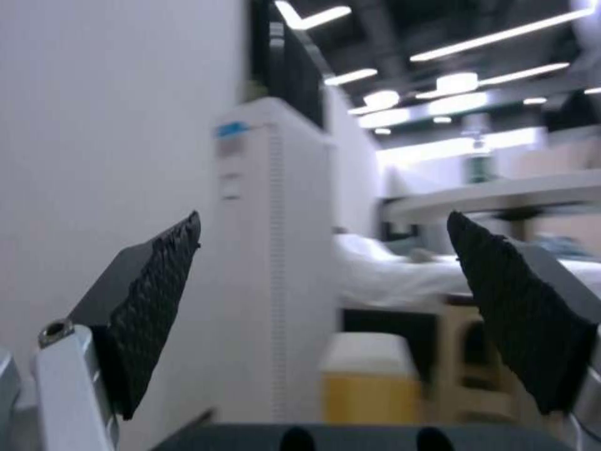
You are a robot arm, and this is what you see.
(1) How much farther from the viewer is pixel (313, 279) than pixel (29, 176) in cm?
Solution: 39.9 cm
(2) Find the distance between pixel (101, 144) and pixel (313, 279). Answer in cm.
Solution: 91.9 cm
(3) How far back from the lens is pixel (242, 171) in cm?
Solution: 112.8 cm
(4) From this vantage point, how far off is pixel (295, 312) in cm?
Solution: 116.3 cm
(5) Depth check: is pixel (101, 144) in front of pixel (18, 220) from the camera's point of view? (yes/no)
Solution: no
